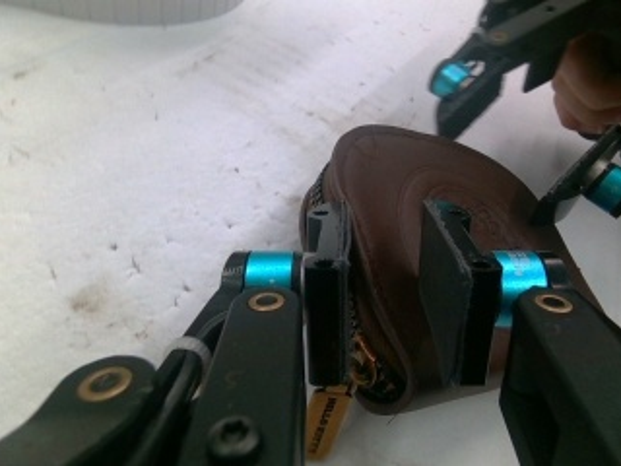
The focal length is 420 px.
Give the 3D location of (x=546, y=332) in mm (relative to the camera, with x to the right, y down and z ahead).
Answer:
(35, 15, 60)

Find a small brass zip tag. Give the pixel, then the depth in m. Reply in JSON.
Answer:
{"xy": [325, 432], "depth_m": 0.094}

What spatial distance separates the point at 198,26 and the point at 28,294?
0.520 feet

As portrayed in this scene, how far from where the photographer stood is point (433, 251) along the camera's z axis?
3.49 inches

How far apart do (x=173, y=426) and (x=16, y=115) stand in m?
0.14

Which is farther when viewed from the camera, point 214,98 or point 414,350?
point 214,98

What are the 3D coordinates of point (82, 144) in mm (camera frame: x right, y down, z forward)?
(-80, -31, 155)

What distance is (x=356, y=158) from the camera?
0.369 ft

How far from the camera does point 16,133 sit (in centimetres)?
15.0

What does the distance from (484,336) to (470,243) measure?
0.02 meters

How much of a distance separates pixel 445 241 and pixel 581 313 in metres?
0.03

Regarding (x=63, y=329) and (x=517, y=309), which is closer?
(x=517, y=309)

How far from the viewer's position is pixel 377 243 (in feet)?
0.33

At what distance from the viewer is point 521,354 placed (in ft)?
0.22

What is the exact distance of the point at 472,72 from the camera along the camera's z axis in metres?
0.17

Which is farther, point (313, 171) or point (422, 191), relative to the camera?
point (313, 171)

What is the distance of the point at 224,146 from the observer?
0.17 meters

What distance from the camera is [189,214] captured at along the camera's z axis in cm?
14.9
